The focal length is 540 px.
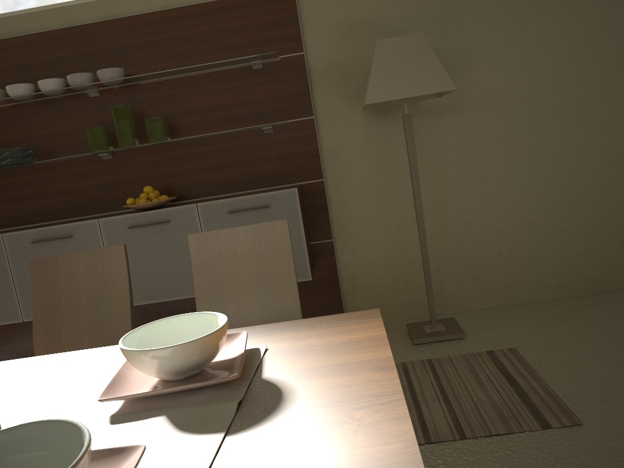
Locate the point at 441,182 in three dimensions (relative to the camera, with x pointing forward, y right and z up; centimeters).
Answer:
(355, 85, 34)

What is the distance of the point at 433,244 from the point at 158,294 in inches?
71.2

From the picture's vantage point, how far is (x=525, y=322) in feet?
10.9

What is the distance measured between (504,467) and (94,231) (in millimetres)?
2577

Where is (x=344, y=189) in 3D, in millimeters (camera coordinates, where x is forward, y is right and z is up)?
(3583, 216, 297)

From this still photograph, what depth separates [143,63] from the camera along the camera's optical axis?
3.47 metres

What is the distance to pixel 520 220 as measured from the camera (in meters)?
3.57

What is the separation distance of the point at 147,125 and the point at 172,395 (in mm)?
2559

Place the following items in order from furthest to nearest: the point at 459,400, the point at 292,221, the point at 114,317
the point at 292,221 → the point at 459,400 → the point at 114,317

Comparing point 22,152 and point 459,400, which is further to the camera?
point 22,152

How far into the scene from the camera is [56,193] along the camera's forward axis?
362 centimetres

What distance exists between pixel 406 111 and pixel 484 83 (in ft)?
2.12

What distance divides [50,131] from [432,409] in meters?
2.93

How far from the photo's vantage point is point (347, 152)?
11.6 ft

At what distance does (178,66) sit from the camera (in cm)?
346

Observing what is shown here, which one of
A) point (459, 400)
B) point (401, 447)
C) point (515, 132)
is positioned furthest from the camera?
point (515, 132)

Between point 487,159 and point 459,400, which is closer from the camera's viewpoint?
point 459,400

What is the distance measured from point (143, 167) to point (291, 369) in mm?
2758

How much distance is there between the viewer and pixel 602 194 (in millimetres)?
3523

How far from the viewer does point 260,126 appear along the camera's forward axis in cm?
325

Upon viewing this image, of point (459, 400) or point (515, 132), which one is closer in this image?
point (459, 400)

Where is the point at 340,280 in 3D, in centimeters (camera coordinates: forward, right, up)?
(368, 20, -31)

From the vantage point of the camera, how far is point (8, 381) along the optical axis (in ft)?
4.42
